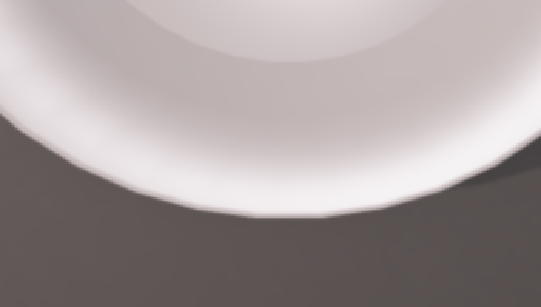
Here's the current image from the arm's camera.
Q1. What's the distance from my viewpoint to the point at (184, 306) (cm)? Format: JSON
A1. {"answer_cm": 46.0}

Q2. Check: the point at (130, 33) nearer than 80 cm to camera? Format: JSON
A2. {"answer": true}

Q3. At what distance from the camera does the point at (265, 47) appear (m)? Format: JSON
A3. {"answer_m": 0.386}

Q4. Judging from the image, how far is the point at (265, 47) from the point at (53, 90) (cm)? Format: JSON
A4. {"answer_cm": 7.6}

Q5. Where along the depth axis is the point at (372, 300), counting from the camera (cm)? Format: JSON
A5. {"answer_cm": 45.3}

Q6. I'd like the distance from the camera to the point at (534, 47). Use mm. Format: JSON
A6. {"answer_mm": 366}

